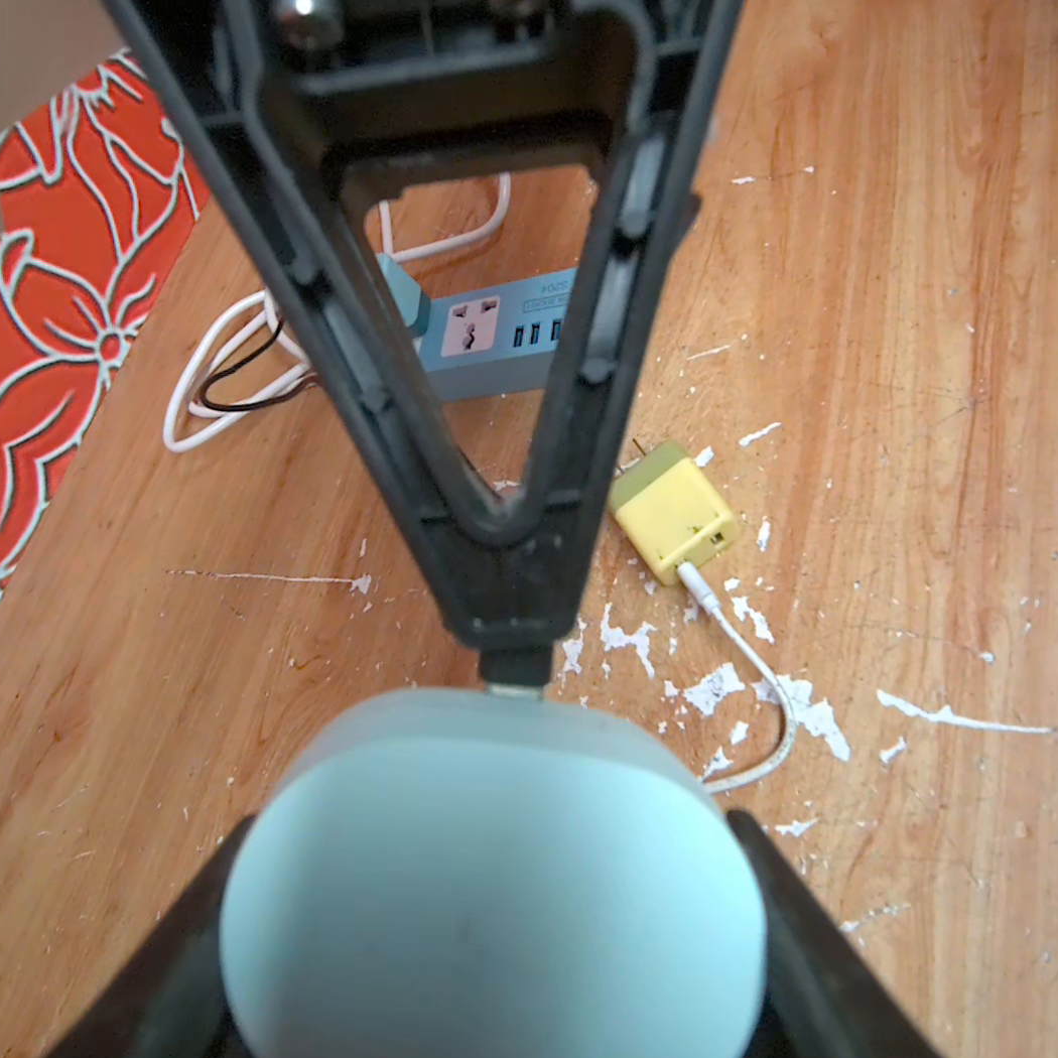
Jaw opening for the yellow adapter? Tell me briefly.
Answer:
About 4.0 cm across.
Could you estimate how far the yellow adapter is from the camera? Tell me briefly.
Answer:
Roughly 28.4 cm from the viewpoint.
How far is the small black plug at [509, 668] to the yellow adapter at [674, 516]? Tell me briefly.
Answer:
Just about 21.1 cm.
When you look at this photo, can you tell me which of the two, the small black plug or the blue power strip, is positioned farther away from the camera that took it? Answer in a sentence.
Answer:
I'd go with the blue power strip.
